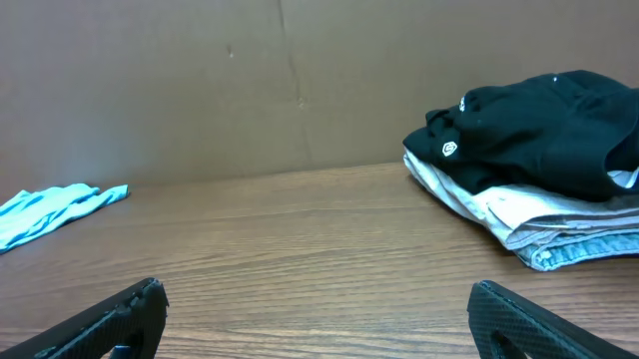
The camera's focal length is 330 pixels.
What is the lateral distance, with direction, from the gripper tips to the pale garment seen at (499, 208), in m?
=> My estimate is 0.187 metres right.
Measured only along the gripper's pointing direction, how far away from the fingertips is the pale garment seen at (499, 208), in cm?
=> Roughly 21.8 centimetres.
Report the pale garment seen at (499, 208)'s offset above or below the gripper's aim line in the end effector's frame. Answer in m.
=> You'd move 0.096 metres down.
